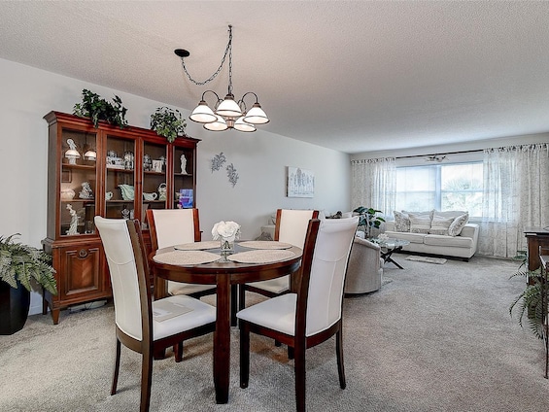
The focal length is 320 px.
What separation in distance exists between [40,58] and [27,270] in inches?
71.3

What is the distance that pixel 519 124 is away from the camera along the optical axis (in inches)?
190

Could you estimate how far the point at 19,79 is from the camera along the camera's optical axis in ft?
9.80

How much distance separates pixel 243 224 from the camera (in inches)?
204

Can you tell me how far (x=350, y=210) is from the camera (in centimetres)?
809

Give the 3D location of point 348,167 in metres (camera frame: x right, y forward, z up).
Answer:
(1.88, 7.97, 0.97)

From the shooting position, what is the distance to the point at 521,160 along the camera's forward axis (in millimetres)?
5603

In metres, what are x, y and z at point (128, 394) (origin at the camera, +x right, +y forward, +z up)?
(-0.80, 1.79, -1.04)

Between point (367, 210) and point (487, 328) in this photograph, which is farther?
point (367, 210)

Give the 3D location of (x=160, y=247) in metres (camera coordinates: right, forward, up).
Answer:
(-0.91, 2.60, -0.33)

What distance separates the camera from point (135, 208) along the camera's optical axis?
11.3 feet

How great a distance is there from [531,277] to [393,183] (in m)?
4.53

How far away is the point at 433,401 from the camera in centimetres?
168

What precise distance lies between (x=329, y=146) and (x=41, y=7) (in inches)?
217

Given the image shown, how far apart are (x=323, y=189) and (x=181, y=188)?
12.6 feet

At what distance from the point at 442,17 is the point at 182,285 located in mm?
2606

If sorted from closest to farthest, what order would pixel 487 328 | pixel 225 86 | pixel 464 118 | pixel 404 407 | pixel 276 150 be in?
pixel 404 407
pixel 487 328
pixel 225 86
pixel 464 118
pixel 276 150

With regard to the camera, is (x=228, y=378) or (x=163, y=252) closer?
(x=228, y=378)

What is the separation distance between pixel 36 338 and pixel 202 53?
8.52ft

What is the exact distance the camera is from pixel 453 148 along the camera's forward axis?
6442 millimetres

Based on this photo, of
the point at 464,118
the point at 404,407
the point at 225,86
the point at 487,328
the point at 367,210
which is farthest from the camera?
the point at 367,210

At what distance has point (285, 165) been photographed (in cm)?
598

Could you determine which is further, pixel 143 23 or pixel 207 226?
pixel 207 226
